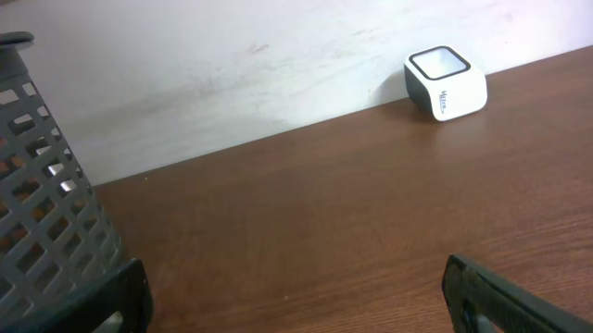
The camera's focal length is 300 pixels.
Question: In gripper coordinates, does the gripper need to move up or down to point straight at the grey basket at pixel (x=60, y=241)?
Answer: Go down.

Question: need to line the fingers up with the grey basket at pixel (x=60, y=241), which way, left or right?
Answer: left

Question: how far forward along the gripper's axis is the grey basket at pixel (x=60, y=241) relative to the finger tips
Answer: The grey basket at pixel (x=60, y=241): 148 millimetres.

